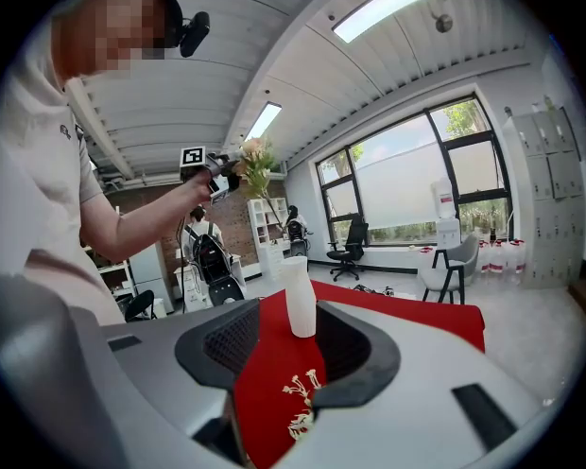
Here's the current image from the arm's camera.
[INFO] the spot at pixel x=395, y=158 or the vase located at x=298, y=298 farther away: The spot at pixel x=395, y=158
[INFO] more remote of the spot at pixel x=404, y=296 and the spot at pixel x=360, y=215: The spot at pixel x=360, y=215
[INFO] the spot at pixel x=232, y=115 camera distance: 1.61 meters
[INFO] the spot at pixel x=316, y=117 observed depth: 2.11 meters
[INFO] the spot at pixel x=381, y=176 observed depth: 2.38 meters
